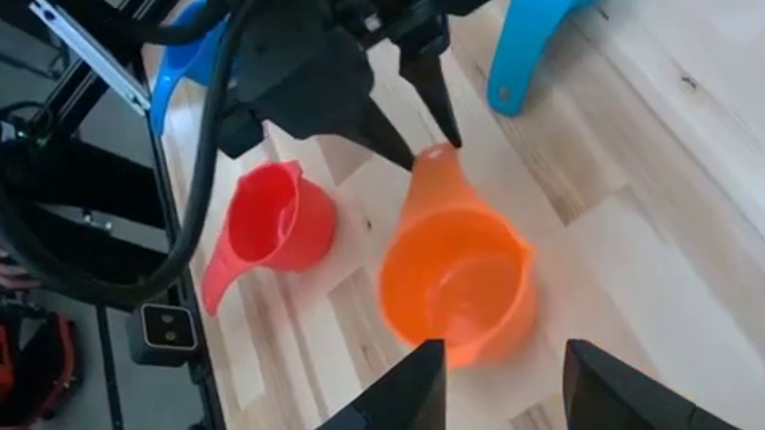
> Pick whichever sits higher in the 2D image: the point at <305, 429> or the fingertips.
the fingertips
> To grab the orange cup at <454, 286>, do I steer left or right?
left
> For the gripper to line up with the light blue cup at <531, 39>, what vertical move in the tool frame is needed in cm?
up 8.1 centimetres
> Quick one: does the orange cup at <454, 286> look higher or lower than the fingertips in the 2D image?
higher
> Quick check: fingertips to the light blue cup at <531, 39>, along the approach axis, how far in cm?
~26.1 centimetres
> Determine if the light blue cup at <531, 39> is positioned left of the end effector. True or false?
false
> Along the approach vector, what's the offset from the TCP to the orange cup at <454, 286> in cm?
~21.7 centimetres
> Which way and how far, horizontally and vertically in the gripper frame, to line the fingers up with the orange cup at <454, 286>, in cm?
left 1.2 centimetres and down 6.8 centimetres
